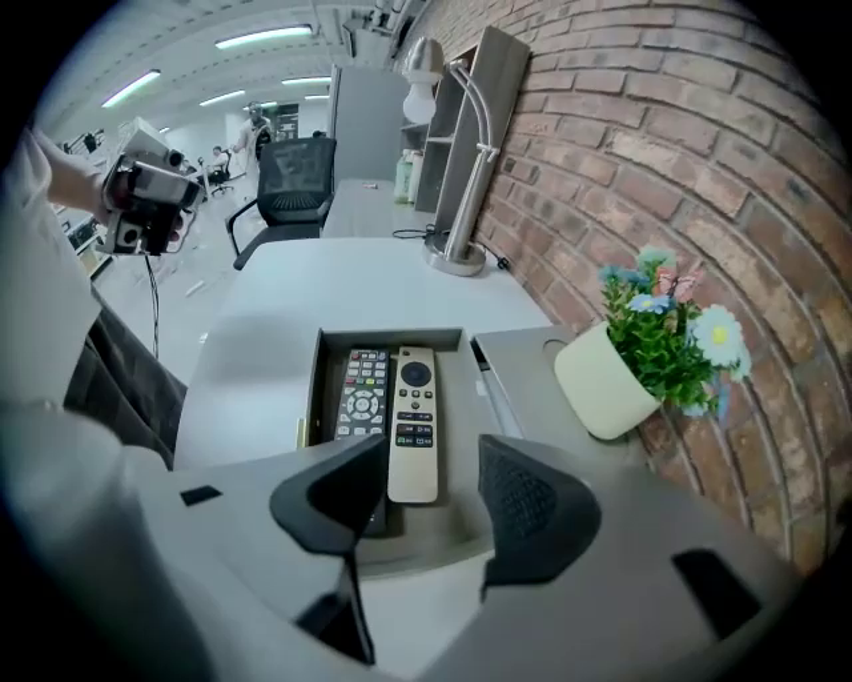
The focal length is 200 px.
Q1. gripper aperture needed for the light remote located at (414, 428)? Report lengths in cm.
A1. roughly 4.2 centimetres

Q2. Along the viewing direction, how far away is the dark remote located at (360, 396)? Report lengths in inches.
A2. roughly 7.5 inches

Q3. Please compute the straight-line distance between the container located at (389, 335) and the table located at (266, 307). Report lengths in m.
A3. roughly 0.214 metres

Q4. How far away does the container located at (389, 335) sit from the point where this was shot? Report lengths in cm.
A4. roughly 23.7 centimetres

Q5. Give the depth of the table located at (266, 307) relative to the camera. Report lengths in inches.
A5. roughly 10.4 inches

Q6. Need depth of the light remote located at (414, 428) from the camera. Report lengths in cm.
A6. roughly 18.0 centimetres

